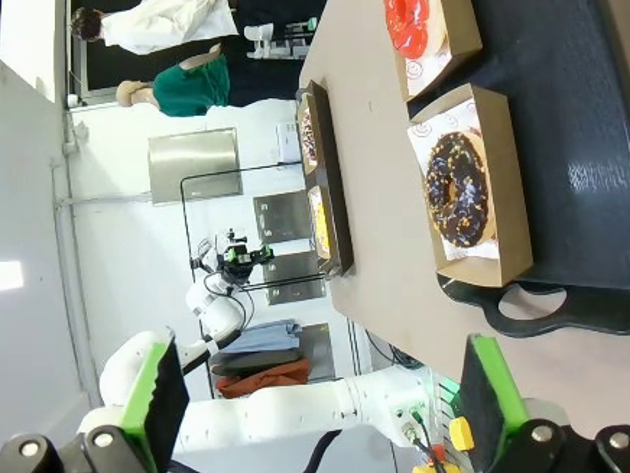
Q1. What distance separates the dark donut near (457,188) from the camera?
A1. Around 39.0cm.

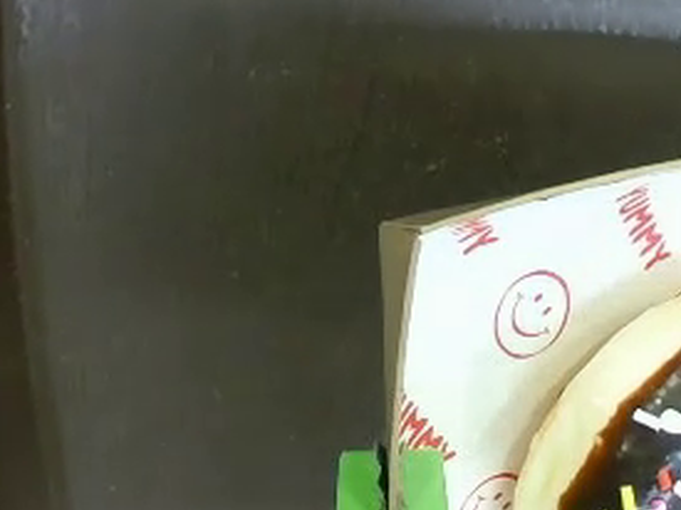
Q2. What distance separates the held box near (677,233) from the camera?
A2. Around 15.6cm.

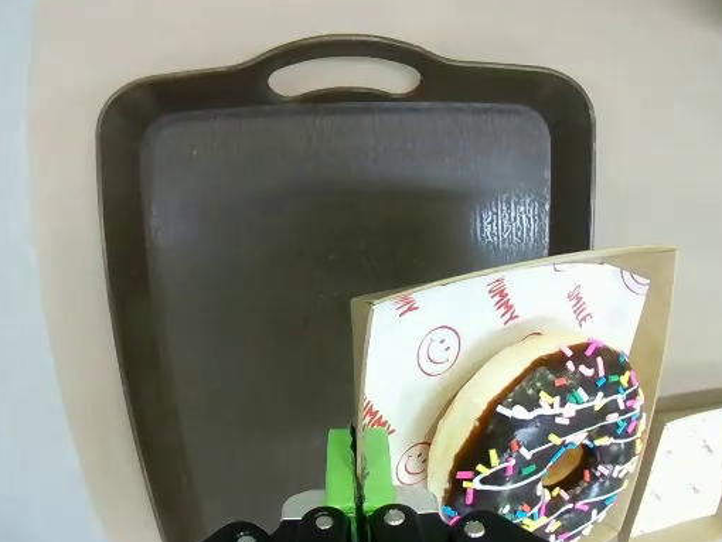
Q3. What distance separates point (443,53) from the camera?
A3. Around 29.3cm.

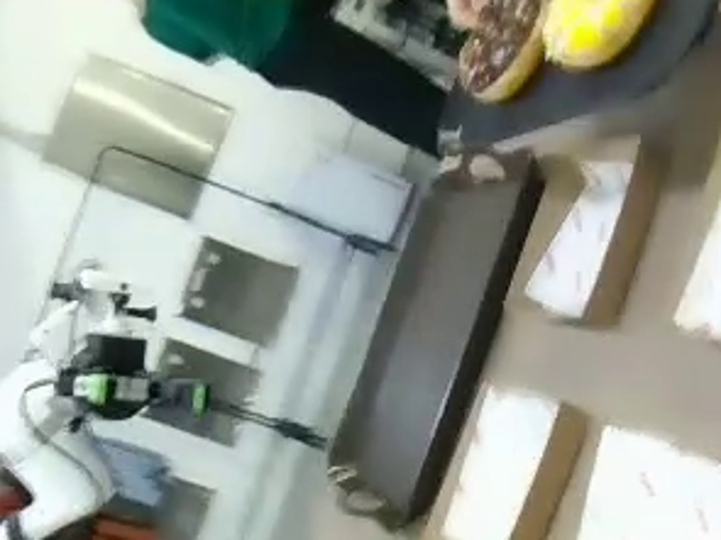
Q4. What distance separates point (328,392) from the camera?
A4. Around 428.8cm.

